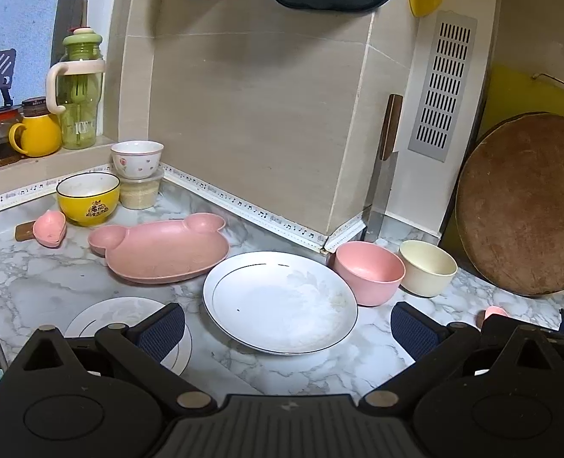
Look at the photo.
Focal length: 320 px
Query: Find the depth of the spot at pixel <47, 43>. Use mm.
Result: approximately 463 millimetres
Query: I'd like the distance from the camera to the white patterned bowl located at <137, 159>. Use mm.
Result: approximately 555 millimetres
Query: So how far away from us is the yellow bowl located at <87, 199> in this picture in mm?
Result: approximately 477 millimetres
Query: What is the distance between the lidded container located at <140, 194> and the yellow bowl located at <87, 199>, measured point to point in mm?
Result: approximately 141 millimetres
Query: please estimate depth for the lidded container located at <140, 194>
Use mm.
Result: approximately 610 millimetres
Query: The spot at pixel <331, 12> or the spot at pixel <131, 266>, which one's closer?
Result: the spot at pixel <331, 12>
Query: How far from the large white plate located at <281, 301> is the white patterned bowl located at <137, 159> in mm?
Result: approximately 377 millimetres
